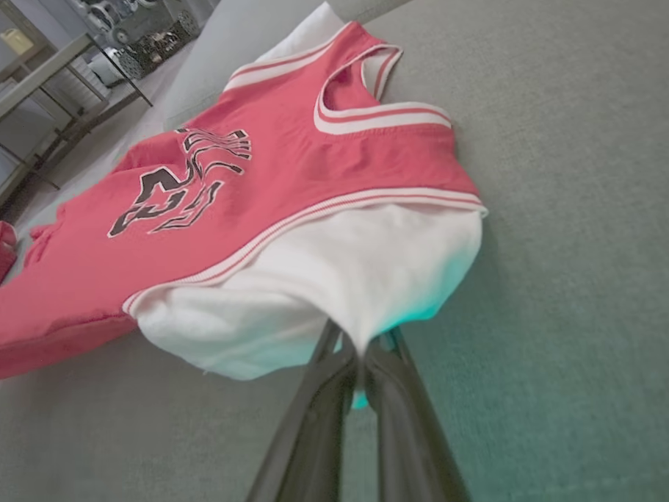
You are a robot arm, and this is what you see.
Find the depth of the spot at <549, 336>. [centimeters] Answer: around 14 centimeters
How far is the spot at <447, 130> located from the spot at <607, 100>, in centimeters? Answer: around 8 centimeters
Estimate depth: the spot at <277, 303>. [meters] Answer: around 0.12 meters
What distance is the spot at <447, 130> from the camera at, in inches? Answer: around 8 inches
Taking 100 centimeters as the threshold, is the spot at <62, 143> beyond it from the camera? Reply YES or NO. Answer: YES
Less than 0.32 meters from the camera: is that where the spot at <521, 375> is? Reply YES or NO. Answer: YES
